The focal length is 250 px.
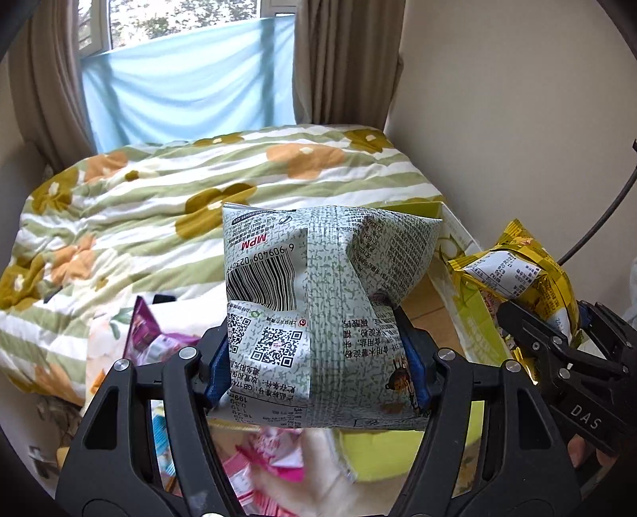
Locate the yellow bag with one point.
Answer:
(522, 275)

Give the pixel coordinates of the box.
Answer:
[458, 255]

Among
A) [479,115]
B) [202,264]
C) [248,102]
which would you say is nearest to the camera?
[202,264]

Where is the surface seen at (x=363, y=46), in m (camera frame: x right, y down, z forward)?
(0.234, -1.041, 0.970)

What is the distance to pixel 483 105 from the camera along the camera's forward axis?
2.156 ft

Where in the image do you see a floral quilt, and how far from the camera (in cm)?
(199, 191), 77.6 cm

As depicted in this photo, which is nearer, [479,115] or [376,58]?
[479,115]

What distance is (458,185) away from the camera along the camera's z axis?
36.17 inches

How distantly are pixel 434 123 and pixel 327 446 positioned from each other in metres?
1.20

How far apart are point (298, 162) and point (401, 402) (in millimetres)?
894

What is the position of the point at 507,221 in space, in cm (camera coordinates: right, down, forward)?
(68.6, -8.0, 69.7)

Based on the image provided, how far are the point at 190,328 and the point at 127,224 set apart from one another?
0.64 m

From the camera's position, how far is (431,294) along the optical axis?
382mm

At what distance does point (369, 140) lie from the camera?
3.574 feet

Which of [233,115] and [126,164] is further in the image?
[233,115]

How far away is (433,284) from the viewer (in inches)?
15.42

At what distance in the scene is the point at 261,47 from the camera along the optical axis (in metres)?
0.98

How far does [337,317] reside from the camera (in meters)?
0.07

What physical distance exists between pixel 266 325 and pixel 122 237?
874 millimetres

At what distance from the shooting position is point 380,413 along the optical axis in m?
0.06

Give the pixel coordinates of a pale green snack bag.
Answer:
(319, 302)
